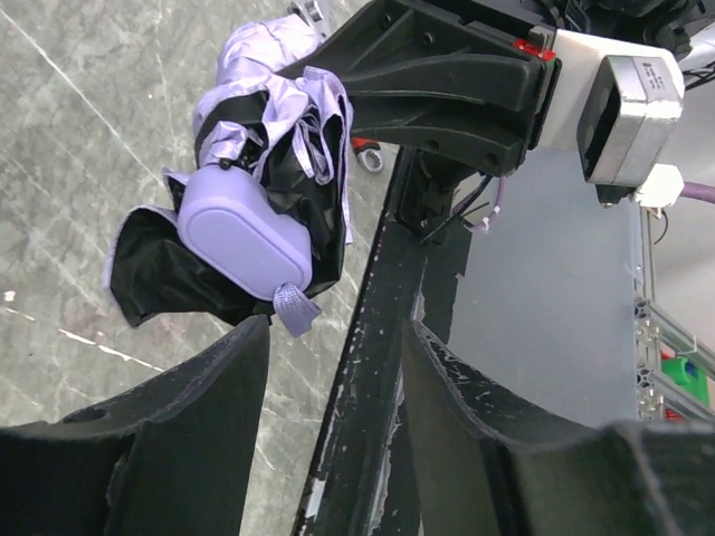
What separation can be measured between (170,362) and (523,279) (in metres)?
0.461

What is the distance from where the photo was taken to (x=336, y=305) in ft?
1.526

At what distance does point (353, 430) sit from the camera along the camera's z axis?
0.435 metres

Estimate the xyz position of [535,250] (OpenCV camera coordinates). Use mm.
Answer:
(252, -24, 682)

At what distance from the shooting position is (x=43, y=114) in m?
0.363

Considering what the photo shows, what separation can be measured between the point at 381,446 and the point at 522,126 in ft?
1.048

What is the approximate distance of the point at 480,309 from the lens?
22.76 inches

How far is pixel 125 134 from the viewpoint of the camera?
395 millimetres

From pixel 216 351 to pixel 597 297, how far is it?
0.747 m

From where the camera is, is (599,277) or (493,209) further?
(599,277)

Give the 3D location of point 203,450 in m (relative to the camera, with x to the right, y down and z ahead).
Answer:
(-0.027, 0.032, 0.085)

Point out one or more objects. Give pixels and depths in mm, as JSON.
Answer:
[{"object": "small lavender handle", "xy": [244, 229], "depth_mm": 159}]

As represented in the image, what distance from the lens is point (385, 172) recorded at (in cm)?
55.6

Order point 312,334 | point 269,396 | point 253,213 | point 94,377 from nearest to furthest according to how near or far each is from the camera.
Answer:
point 253,213, point 94,377, point 269,396, point 312,334

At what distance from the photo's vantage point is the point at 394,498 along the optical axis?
1.423 ft

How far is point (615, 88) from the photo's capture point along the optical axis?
0.190 metres

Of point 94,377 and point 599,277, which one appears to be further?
point 599,277
